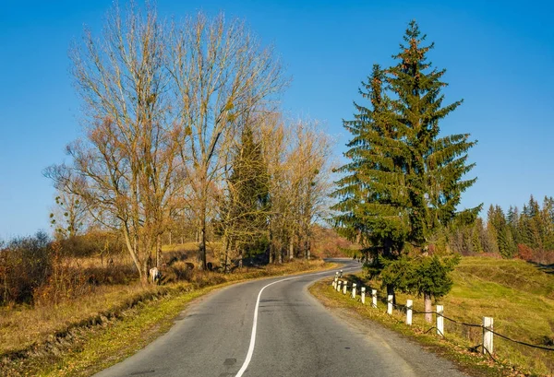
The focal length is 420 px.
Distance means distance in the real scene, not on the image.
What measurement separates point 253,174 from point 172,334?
70.9 feet

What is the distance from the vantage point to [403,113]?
21344mm

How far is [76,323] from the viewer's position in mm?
12602

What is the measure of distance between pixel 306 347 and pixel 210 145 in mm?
23387

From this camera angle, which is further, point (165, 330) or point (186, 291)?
point (186, 291)

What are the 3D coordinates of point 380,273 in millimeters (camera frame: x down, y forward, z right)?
(4696, 23219, 5742)

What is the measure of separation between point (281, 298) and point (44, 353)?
42.9 feet

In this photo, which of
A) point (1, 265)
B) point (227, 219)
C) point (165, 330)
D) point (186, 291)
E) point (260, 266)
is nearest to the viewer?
point (165, 330)

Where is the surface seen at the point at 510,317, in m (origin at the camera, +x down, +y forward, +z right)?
(9.63, 31.28, 17.36)

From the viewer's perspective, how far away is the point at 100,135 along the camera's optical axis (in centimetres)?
2323

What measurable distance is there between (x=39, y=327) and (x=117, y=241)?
46.2 ft

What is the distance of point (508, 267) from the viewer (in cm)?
5900

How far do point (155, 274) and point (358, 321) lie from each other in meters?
14.6

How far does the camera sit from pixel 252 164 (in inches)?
1271

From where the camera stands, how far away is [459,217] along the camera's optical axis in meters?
19.8

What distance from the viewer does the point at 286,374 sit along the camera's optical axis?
7.45 meters

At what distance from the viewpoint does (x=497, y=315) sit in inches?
1228

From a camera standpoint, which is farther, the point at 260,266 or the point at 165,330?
the point at 260,266

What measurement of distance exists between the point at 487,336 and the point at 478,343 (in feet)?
11.3

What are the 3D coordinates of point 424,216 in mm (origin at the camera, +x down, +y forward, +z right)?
(1312, 19891, 6974)

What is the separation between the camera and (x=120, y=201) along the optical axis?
2317cm

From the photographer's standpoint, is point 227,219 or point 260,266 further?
point 260,266

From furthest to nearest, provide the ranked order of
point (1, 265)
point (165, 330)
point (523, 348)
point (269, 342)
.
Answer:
1. point (523, 348)
2. point (1, 265)
3. point (165, 330)
4. point (269, 342)
